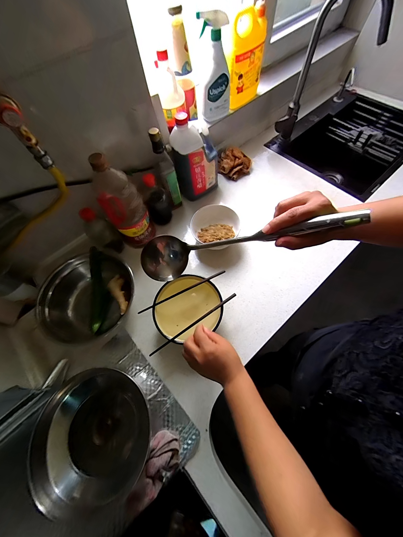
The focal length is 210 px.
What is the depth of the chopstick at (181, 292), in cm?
53.8
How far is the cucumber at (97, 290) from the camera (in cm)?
60.3
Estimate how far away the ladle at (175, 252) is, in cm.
33.6
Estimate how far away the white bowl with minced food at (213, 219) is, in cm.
66.7
